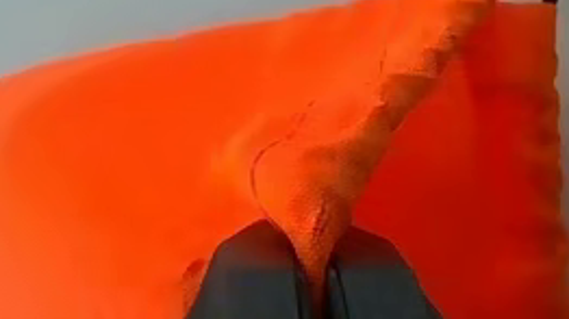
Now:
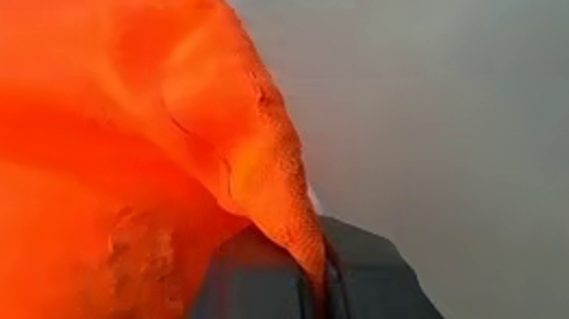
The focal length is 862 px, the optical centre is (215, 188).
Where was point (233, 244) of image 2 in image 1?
on the gripper
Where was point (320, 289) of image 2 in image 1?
on the gripper
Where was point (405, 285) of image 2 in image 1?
on the gripper
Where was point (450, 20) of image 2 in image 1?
out of view
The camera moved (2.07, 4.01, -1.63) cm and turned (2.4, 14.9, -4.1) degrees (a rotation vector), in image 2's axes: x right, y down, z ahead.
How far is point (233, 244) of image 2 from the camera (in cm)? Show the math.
Same point in image 1: it moves with the camera, so can't triangulate
Depth ~ 8.4 cm
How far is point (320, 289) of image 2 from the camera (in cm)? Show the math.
Same point in image 1: it moves with the camera, so can't triangulate
Depth ~ 8.0 cm
